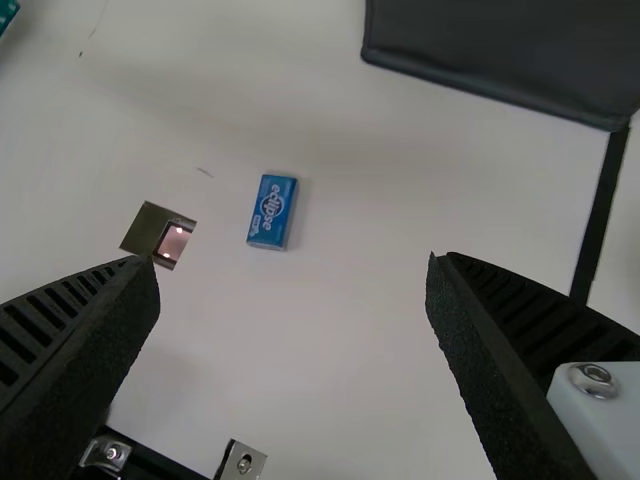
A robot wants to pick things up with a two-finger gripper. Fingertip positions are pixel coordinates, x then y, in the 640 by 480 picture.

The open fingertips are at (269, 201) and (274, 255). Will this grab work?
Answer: No

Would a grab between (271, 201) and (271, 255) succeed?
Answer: No

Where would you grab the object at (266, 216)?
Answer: [[248, 210], [302, 218]]

